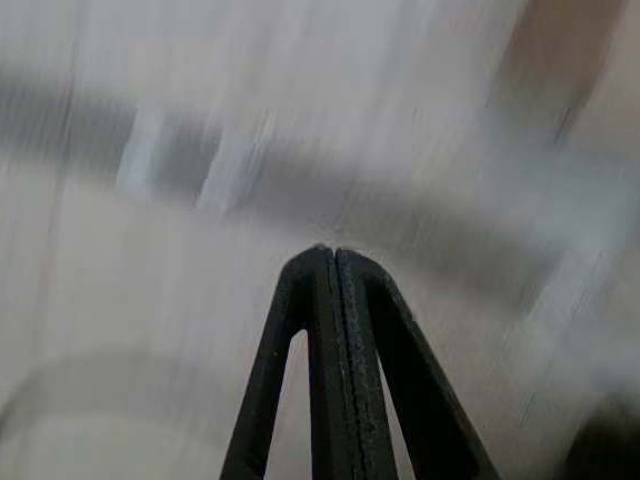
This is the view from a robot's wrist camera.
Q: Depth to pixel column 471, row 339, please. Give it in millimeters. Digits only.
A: 582
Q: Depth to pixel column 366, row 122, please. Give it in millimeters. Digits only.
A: 515
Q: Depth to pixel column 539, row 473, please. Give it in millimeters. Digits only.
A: 634
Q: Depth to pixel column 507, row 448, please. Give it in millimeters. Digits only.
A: 621
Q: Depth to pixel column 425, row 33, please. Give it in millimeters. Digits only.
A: 497
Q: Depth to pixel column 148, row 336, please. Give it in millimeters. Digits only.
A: 564
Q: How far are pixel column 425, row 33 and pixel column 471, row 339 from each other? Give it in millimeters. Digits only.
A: 238
